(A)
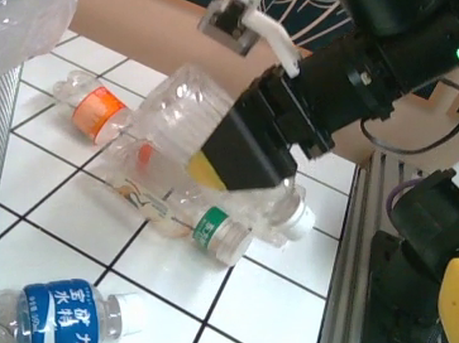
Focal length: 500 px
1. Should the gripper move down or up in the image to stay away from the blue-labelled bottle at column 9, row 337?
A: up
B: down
A
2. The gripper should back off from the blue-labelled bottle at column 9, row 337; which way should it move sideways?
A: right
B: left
A
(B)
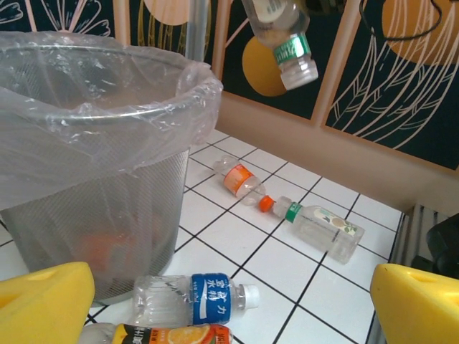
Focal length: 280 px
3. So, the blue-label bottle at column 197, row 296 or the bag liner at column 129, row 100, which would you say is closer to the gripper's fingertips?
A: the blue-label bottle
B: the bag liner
A
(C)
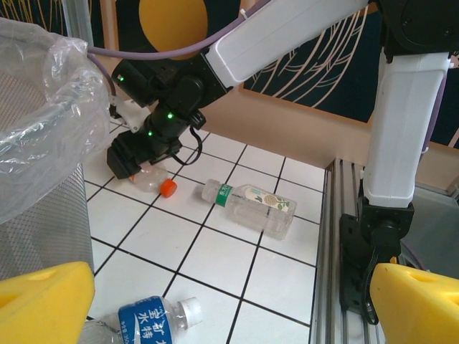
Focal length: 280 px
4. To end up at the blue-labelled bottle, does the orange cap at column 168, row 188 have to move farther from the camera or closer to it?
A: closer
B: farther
A
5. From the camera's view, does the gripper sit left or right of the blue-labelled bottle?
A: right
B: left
A
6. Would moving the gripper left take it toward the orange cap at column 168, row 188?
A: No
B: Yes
B
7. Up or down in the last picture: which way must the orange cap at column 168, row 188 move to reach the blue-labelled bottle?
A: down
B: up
A
